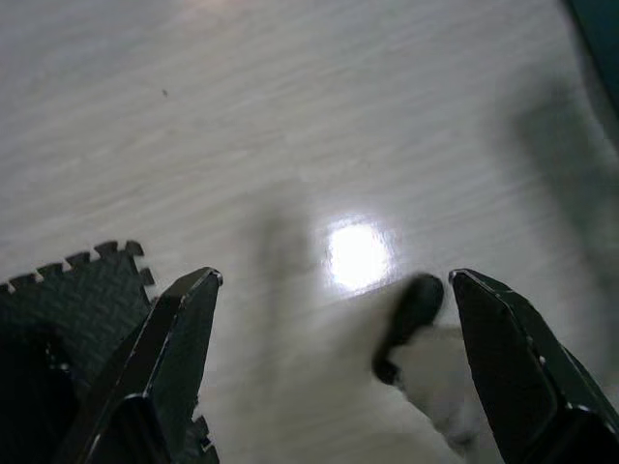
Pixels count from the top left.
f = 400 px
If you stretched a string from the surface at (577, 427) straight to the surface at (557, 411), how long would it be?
about 4 mm

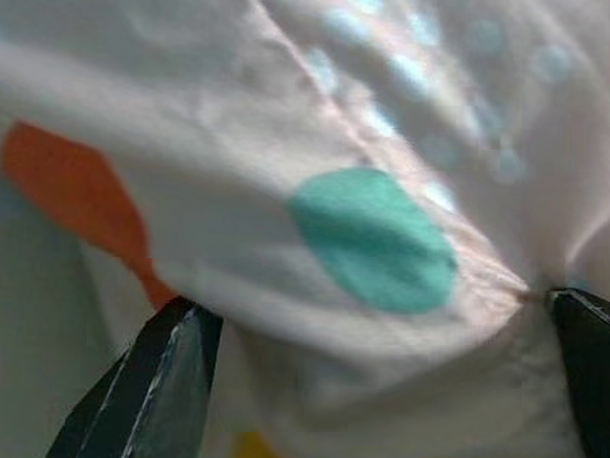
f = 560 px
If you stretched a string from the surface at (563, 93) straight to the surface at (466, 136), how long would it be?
about 18 mm

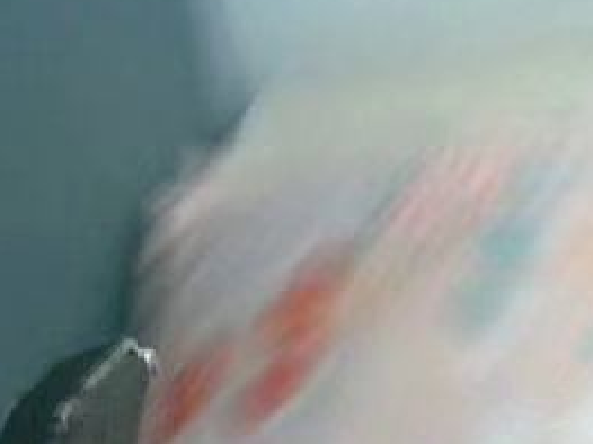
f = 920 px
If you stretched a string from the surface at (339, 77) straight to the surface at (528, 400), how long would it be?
about 496 mm

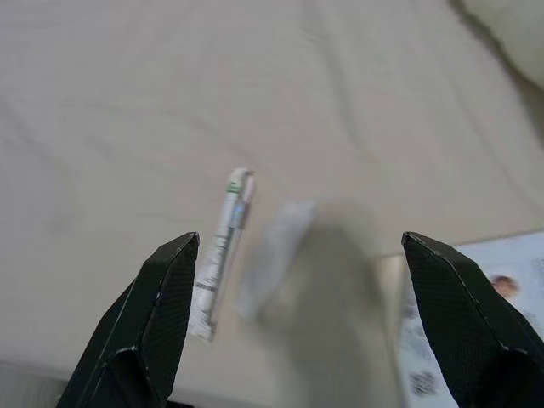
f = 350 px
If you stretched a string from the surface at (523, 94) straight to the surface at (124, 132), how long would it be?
about 378 mm

